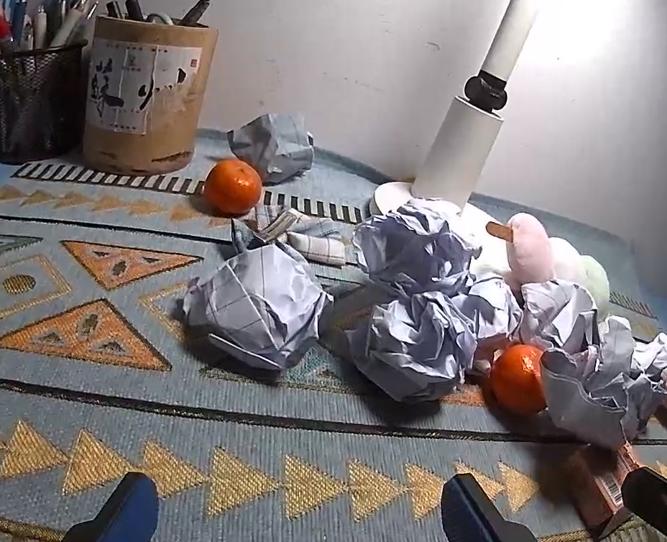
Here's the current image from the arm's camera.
[request] Is it the pink box near (x=598, y=492) or the white lamp post near (x=466, y=146) that's closer to the camera?
[reply] pink box
[request] If you stretched a string from the white lamp post near (x=466, y=146) straight to the pink box near (x=598, y=492), how long would it be, in cm?
[reply] 27.4
[request] How far does the camera sit from the patterned mat near (x=12, y=442), in cm?
[reply] 12.1
